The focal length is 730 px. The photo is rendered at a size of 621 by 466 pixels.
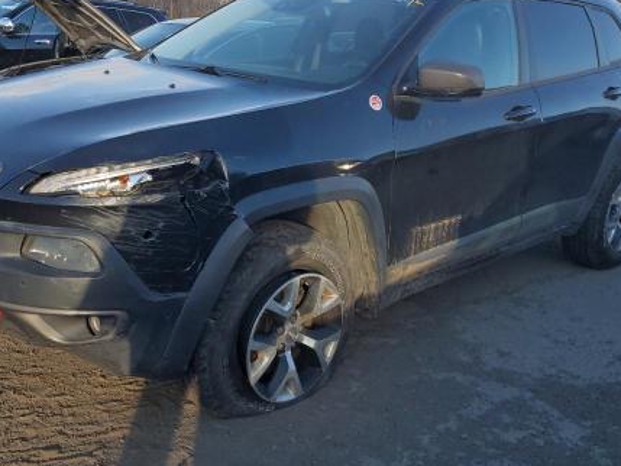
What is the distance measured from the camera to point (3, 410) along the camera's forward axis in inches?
120

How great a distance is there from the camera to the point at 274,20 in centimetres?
398

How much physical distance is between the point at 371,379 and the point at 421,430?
0.44 metres

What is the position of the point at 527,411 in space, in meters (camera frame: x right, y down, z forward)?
(0.98, 0.80, 3.37)

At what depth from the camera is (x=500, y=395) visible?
348cm

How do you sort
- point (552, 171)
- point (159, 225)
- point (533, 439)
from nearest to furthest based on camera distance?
point (159, 225) → point (533, 439) → point (552, 171)

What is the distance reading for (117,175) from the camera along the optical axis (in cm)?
250

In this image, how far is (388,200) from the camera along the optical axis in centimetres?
332

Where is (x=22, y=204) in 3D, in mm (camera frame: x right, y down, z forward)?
(-970, -96, 2457)

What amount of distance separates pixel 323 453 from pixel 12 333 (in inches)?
50.1

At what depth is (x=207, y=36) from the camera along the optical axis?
4.12 meters

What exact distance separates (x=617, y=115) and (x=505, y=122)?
1432 millimetres

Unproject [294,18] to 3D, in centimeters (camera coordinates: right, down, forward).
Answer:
(-9, -117, 393)

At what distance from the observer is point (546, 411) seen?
3.38 meters

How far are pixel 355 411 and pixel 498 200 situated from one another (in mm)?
1477

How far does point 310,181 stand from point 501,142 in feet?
4.60

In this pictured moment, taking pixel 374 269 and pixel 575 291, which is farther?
pixel 575 291

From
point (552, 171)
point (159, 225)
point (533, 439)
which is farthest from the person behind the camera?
point (552, 171)

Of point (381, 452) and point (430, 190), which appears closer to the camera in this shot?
point (381, 452)

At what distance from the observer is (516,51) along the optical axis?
410cm

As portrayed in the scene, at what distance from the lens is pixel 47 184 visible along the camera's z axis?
8.12 feet

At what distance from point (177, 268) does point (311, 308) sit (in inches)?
31.3

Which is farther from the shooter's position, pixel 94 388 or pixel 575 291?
pixel 575 291
